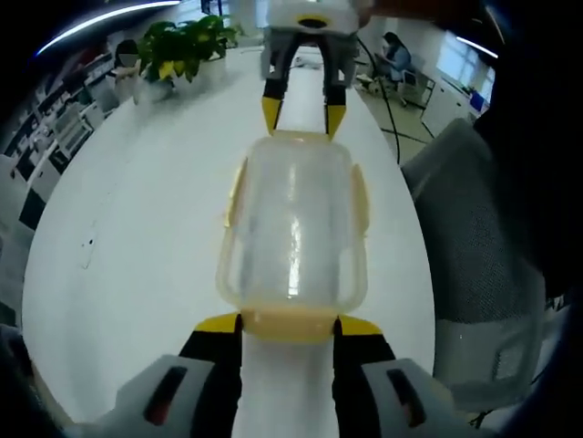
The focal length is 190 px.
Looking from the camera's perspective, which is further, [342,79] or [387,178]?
[387,178]

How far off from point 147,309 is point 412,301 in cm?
34.9

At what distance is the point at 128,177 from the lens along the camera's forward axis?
11.63 inches

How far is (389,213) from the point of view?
10.46 inches

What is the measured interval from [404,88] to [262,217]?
3.459 m

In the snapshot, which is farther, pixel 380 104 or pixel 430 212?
pixel 380 104

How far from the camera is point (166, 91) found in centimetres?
48.3

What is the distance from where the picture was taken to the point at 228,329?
3.44 inches

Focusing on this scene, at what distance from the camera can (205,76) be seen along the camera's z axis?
1.430 ft

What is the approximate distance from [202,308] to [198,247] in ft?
0.260

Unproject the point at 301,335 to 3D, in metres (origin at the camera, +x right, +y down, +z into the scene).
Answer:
(0.008, 0.069, 0.108)

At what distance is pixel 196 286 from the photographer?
0.206 m

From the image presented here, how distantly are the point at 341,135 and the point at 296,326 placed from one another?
1.202ft

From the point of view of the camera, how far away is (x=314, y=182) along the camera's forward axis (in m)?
0.217

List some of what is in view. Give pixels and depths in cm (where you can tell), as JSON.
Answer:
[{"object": "grey mesh office chair", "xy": [478, 264]}, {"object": "clear rectangular plastic food container", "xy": [293, 233]}, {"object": "white oval counter", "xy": [137, 210], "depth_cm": 25.6}, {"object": "leafy green potted plant", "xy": [181, 46]}]

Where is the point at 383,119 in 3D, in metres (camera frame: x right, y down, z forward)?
(1.270, -1.431, 2.043)

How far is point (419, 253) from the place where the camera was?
23.5 cm

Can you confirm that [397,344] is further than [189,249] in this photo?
No
